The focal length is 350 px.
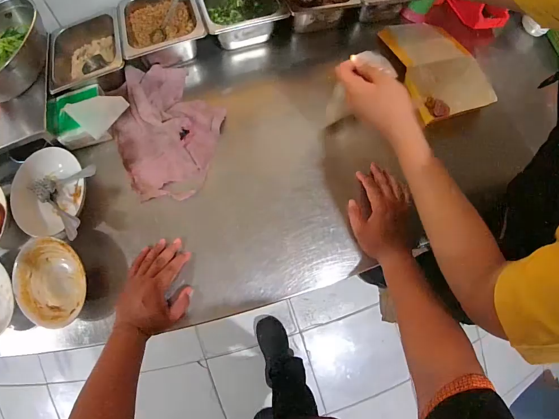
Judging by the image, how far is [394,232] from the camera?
0.547m

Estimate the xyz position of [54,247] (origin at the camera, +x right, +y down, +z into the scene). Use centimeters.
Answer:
(-39.1, 7.8, 51.8)

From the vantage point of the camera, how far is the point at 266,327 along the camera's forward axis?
134.9 centimetres

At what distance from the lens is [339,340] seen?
4.526ft

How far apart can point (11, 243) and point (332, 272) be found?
616mm

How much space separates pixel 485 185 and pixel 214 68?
60.2 centimetres

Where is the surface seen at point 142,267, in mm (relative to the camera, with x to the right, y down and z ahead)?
(-224, 100, 539)

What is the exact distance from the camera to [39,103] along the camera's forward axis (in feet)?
1.839

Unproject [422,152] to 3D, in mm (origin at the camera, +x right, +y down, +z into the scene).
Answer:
(180, -67, 406)

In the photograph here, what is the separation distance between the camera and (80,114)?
53.2 centimetres

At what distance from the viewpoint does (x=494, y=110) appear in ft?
2.154

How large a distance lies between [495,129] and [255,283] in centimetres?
58.7

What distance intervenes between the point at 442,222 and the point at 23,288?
66.2 centimetres

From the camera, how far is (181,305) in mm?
531

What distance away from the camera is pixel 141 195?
0.584 metres

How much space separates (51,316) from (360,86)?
2.047ft

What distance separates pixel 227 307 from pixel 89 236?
291 mm

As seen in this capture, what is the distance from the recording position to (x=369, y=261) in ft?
1.937
